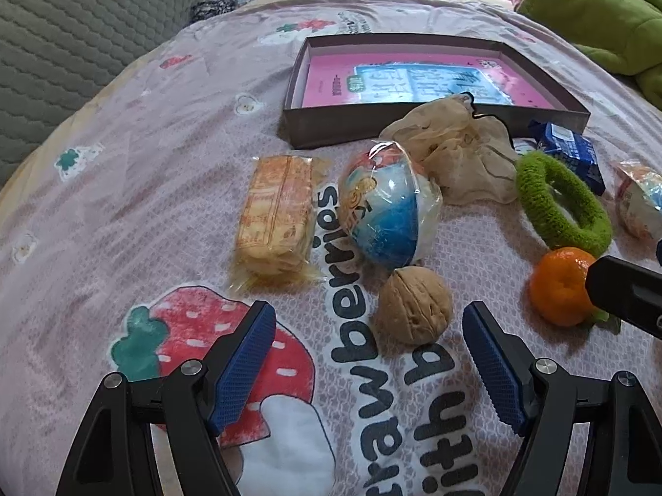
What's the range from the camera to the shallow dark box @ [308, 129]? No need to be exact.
Estimated at 23 centimeters.

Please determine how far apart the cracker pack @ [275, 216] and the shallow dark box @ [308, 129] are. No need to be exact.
Around 10 centimeters.

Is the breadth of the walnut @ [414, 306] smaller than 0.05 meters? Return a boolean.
true

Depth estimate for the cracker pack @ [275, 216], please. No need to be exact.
Depth: 15 centimeters.

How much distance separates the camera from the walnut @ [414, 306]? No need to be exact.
Close to 12 centimeters.

